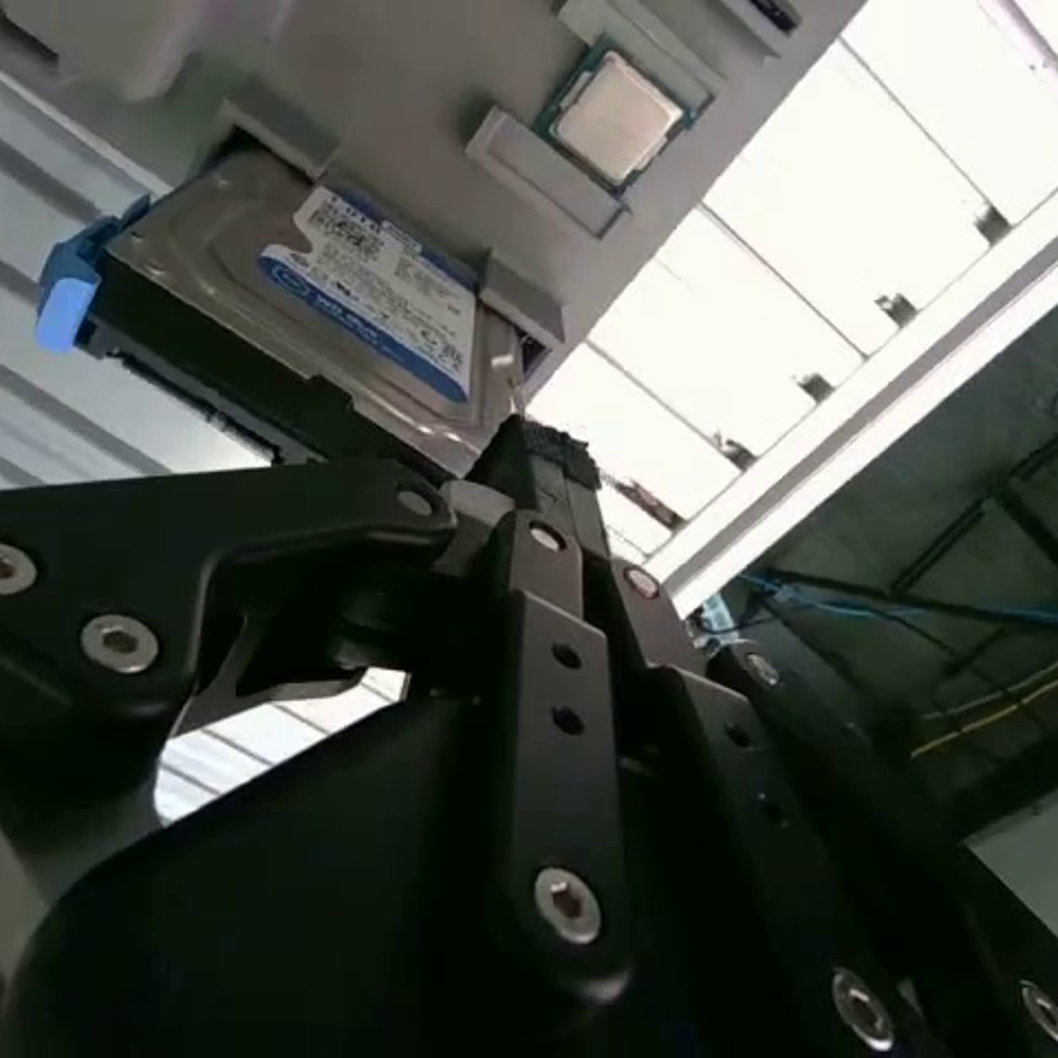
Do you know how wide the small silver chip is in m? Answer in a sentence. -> The real-world width of the small silver chip is close to 0.03 m.
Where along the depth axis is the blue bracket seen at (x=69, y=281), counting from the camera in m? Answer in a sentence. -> The camera is separated from the blue bracket seen at (x=69, y=281) by 0.16 m.
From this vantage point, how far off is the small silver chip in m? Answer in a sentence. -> The small silver chip is at a depth of 0.28 m.
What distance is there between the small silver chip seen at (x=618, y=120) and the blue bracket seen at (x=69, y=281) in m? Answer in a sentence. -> The direct distance between the small silver chip seen at (x=618, y=120) and the blue bracket seen at (x=69, y=281) works out to 0.18 m.
